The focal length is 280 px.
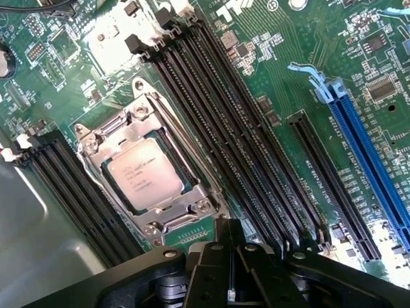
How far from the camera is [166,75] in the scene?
0.153 m

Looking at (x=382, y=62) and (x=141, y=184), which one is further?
(x=141, y=184)

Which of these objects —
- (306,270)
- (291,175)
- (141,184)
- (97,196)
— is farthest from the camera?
(97,196)

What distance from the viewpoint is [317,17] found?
12.8 centimetres

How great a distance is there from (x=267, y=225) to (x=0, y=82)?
207 mm

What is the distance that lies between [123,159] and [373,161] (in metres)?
0.140

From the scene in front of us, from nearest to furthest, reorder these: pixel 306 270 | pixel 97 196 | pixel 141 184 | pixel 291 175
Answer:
pixel 306 270, pixel 291 175, pixel 141 184, pixel 97 196

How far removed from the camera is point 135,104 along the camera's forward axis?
0.165 meters

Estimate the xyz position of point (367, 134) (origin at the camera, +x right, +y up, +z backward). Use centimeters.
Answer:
(7.8, 1.0, -13.3)

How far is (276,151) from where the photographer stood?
15.1 centimetres

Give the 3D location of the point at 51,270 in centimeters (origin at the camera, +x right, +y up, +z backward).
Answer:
(-11.0, -8.4, -20.0)

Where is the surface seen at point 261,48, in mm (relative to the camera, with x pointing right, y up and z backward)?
(28, 53, -140)

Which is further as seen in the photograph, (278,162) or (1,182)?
(1,182)

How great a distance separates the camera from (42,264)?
0.644 feet

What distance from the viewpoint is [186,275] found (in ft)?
0.326

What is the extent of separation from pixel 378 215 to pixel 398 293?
8.7cm

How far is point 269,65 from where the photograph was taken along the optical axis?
5.57 inches

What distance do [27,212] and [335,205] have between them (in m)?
0.206

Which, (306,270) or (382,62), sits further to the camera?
(382,62)

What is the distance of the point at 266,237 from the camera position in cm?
17.0

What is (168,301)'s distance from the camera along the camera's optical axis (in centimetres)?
9.9

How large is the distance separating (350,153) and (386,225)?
0.154 ft

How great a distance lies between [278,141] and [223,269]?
0.280ft
